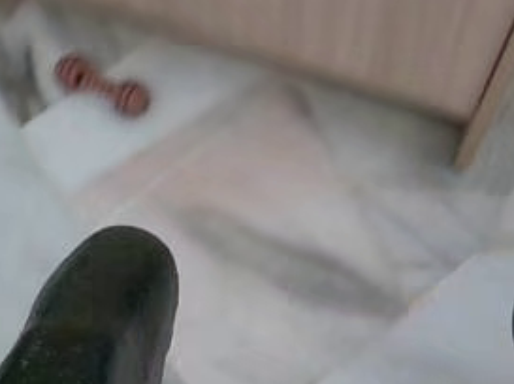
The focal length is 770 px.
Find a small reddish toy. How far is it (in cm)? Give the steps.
Pixel: (76, 72)
Opposite edges: (55, 64), (147, 107)
Apparent span = √((147 − 55)² + (107 − 64)²) = 102 px
Real span ≈ 12.1 cm
Depth = focal length × real span / apparent span = 770 × 12.1 / 102 = 91.3 cm
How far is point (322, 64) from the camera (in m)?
0.80
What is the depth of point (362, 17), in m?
0.72
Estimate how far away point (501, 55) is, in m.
0.70
